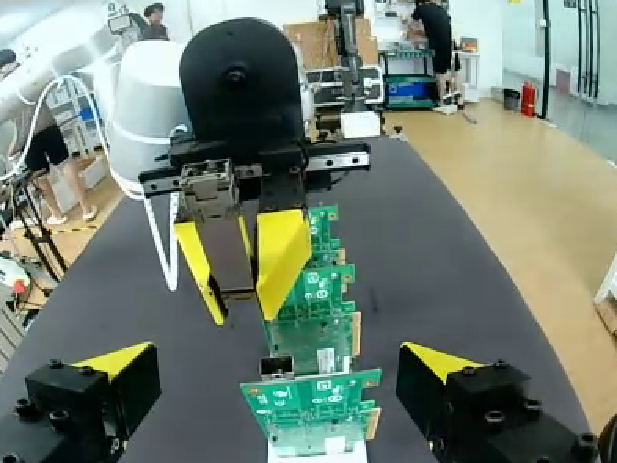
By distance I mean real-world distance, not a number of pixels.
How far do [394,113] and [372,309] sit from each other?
11.540 ft

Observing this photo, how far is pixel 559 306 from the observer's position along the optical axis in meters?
1.111

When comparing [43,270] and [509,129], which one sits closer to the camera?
[43,270]

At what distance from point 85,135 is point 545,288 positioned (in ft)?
16.440

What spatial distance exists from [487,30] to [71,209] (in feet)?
17.622

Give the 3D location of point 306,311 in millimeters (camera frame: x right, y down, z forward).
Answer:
(-1, 54, 220)

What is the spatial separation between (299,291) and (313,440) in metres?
0.100

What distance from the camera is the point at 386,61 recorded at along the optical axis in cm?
346.3

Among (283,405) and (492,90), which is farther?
(492,90)

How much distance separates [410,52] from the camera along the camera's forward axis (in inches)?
132.40

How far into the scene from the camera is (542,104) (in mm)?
3272

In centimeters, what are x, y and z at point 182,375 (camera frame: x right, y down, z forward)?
(-12.8, 15.0, 30.2)

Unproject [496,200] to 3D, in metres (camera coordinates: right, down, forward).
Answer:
(1.181, -0.196, 1.832)

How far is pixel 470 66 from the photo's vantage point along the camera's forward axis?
3635 millimetres

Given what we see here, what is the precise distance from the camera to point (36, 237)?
131.2cm

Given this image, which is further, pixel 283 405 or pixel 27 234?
pixel 27 234

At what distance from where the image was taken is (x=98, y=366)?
77 millimetres

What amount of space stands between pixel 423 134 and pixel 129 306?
2.962m

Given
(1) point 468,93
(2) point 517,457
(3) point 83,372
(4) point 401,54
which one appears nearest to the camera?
(2) point 517,457

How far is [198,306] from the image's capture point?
0.388 meters

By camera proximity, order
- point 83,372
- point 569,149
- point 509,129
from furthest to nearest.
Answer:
point 509,129
point 569,149
point 83,372

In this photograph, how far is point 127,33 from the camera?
9.930 feet

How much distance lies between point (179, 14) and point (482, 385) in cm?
418.3
